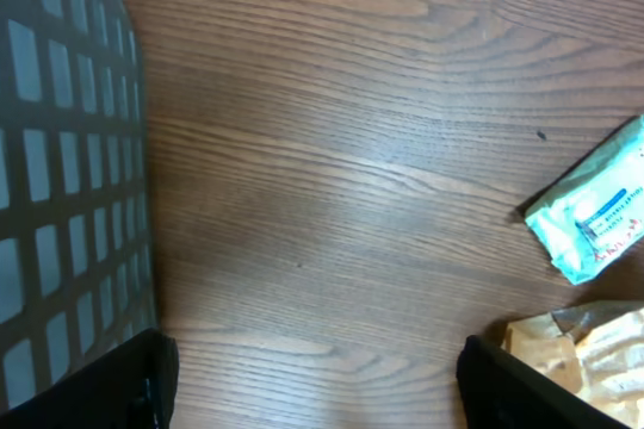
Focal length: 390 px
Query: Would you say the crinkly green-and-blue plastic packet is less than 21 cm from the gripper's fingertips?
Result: no
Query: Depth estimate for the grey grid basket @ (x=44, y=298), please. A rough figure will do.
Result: The grey grid basket has a depth from the camera of 15 cm.
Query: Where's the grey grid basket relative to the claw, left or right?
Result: Relative to my fingers, the grey grid basket is on my left.
